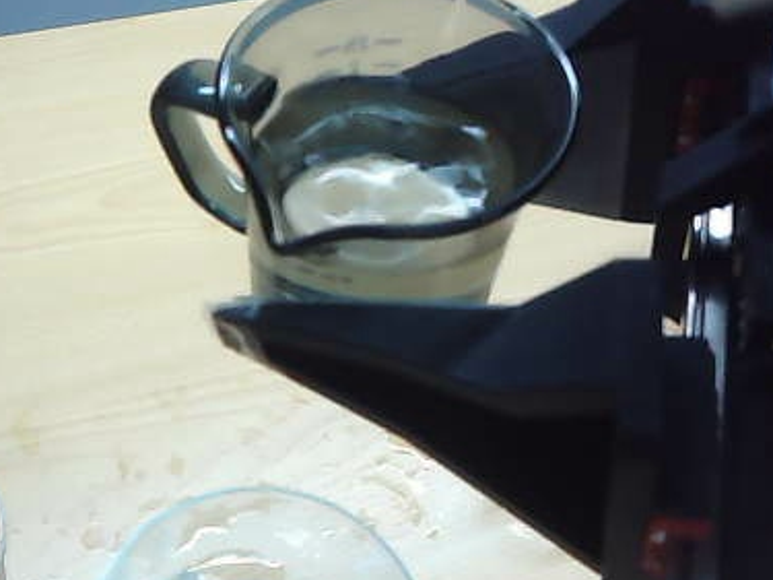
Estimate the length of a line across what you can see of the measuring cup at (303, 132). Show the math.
True size ≈ 7.7 cm
Edges: (157, 131), (569, 136)
Apparent size = √((569 − 157)² + (136 − 131)²) = 412 px
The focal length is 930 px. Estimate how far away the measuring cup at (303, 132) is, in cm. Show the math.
Depth = focal length × true size / apparent size = 930 × 7.7 / 412 = 17.4 cm
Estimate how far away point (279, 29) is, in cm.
16.6
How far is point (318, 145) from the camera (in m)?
0.171
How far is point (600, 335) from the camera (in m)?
0.130
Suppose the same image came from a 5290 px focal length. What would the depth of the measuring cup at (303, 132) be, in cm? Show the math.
Depth = focal length × true size / apparent size = 5290 × 7.7 / 412 = 98.9 cm
